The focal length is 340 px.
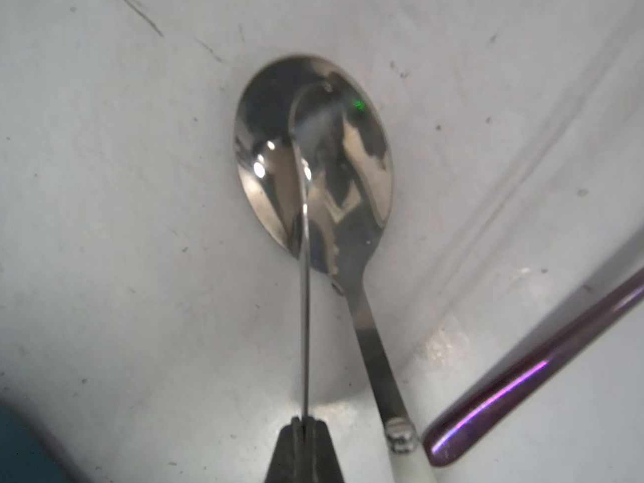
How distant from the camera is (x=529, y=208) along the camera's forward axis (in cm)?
8.8

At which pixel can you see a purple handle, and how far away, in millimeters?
(615,313), 90 millimeters

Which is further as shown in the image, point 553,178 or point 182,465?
point 182,465

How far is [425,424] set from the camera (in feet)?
0.336

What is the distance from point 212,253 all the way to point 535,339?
93 millimetres

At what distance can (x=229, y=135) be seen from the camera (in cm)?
8.8

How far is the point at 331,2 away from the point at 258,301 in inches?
2.92

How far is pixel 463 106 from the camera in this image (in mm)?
84

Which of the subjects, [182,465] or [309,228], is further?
[182,465]

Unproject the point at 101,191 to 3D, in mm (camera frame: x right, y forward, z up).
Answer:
(-64, 93, 13)

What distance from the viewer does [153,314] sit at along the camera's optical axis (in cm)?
10.0

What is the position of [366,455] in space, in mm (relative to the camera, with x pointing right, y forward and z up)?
(14, 106, -63)

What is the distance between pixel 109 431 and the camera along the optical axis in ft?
0.362

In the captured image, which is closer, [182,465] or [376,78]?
[376,78]

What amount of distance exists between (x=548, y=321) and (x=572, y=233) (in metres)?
0.023

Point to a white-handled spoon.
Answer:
[321,158]

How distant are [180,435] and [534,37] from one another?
0.145m

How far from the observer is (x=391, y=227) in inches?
3.57

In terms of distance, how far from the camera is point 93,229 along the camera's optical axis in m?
0.096

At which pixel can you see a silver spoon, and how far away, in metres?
[306, 288], 0.092 metres
